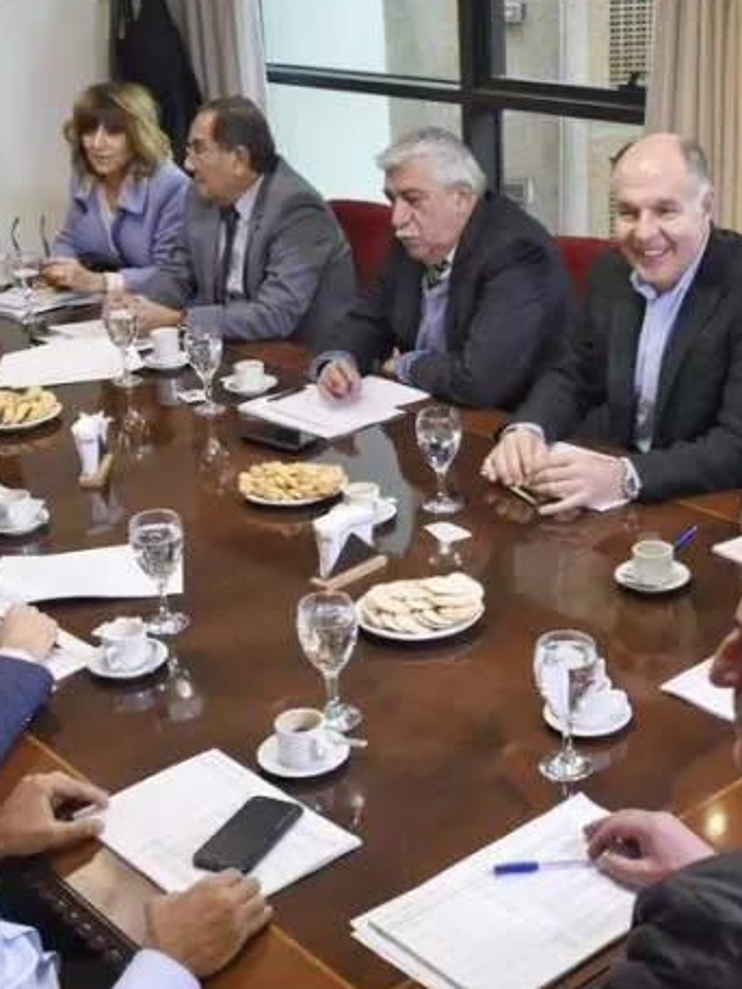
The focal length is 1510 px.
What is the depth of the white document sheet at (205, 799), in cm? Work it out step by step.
Edges: (99, 836), (359, 845)
Real size across the line of sight ≈ 28.1 cm
Apparent size = √((359 − 99)² + (845 − 836)²) = 260 px
Distance from the camera = focal length × real size ÷ apparent size = 1510 × 28.1 ÷ 260 = 163.2 cm
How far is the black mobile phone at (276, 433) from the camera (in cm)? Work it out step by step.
Edges: (240, 421), (319, 445)
Real size across the line of sight ≈ 15.4 cm
Apparent size = √((319 − 240)² + (445 − 421)²) = 83 px
Distance from the camera = focal length × real size ÷ apparent size = 1510 × 15.4 ÷ 83 = 280.2 cm
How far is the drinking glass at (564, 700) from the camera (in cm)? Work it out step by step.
Edges: (565, 629), (565, 785)
Real size across the line of sight ≈ 17.5 cm
Apparent size = 785 − 629 = 156 px
Distance from the camera = focal length × real size ÷ apparent size = 1510 × 17.5 ÷ 156 = 169.4 cm
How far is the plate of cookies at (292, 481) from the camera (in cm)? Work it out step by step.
Edges: (237, 483), (347, 483)
Real size across the line of sight ≈ 18.3 cm
Apparent size = 347 − 237 = 110 px
Distance from the camera = focal length × real size ÷ apparent size = 1510 × 18.3 ÷ 110 = 251.2 cm
